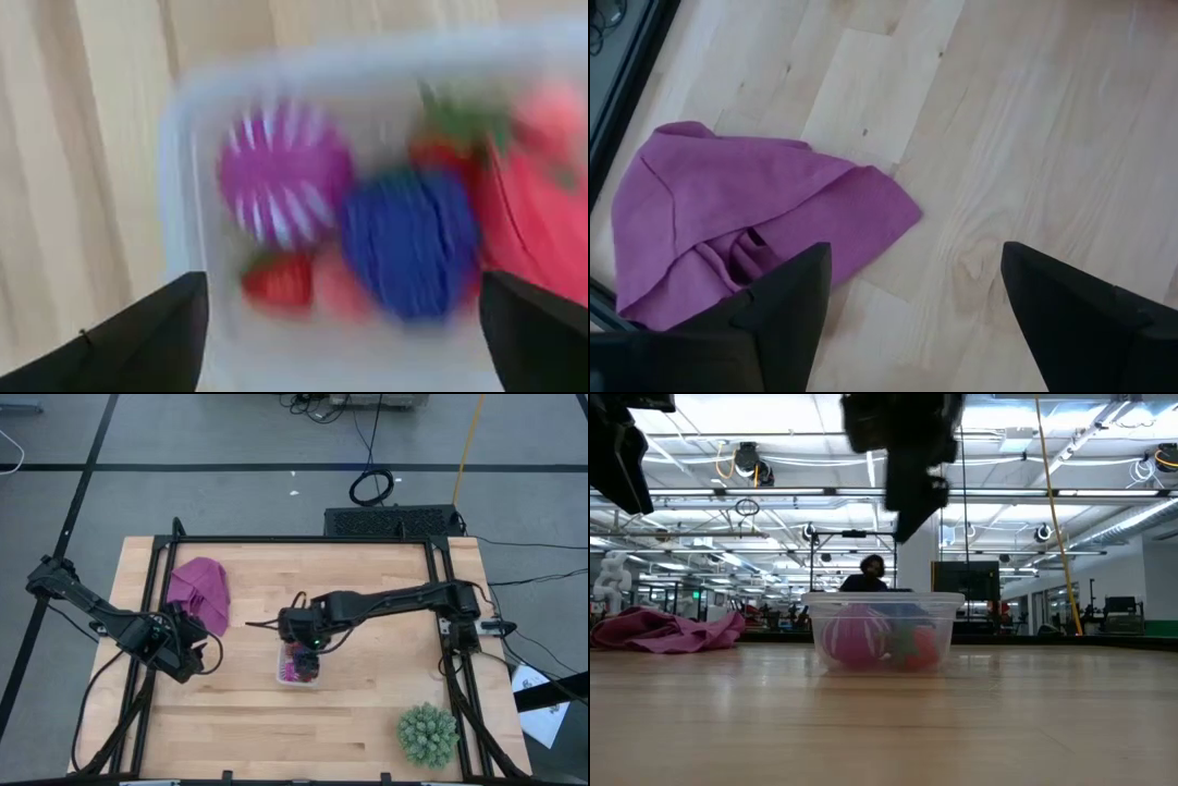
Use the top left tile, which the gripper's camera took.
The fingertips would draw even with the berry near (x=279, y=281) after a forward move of 3.3 in.
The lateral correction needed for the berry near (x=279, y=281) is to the left.
